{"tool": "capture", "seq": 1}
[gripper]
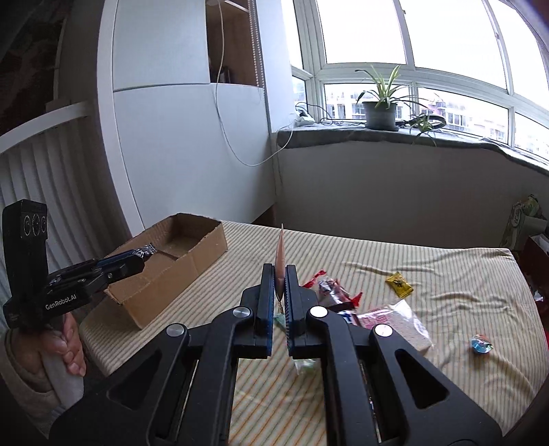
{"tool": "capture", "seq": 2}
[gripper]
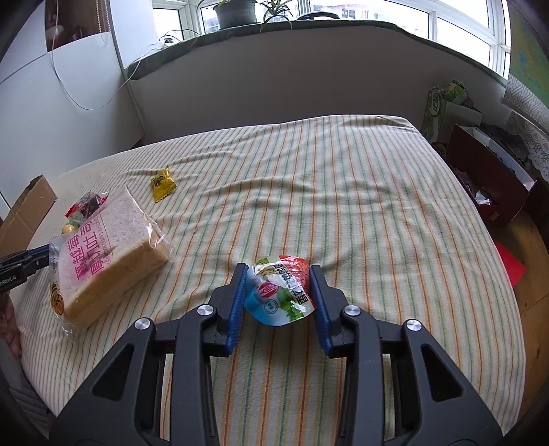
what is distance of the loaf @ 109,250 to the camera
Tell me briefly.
I'd say 11 cm.
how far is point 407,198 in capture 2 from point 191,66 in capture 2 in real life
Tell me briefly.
Somewhere around 70 cm.
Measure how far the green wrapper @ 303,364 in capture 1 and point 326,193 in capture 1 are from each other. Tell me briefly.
They're about 71 cm apart.
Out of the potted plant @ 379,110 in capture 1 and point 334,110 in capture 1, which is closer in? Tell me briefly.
The potted plant @ 379,110 in capture 1 is closer to the camera.
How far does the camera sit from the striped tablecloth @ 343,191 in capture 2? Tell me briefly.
The depth is 17 cm.
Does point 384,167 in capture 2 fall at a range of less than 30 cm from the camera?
yes
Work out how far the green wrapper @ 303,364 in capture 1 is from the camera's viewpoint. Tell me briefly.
The depth is 19 cm.
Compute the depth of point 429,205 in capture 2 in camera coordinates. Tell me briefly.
Approximately 14 cm.
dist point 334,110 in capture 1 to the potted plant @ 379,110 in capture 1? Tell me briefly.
Just about 79 cm.
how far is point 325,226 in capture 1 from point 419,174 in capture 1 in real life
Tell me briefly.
The distance is about 45 cm.
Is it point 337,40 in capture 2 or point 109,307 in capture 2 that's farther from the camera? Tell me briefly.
Point 337,40 in capture 2 is further.
